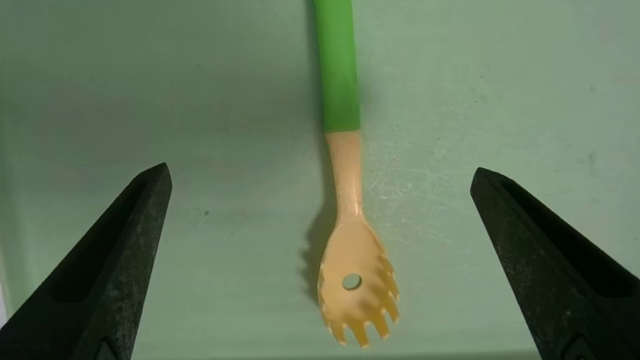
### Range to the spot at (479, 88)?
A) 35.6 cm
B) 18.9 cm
B

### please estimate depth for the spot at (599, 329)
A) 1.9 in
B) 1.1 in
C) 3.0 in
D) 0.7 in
C

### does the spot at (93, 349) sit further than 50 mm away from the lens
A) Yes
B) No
A

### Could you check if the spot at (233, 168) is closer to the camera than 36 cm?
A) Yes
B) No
A

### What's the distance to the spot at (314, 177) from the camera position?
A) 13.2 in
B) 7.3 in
B

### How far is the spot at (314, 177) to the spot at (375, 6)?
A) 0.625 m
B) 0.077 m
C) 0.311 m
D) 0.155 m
B

